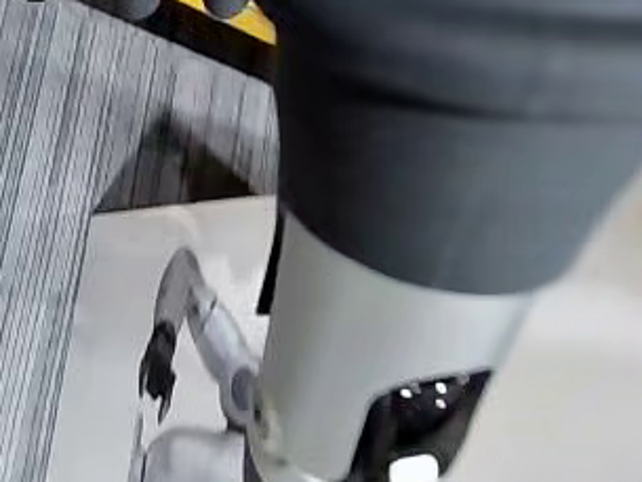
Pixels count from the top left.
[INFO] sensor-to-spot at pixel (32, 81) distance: 61.3 cm.
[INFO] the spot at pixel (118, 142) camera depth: 68.1 cm.
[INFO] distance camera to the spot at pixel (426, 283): 7.0 cm.
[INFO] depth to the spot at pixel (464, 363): 7.9 cm.
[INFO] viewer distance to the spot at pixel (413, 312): 7.3 cm.
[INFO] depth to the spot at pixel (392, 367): 7.8 cm.
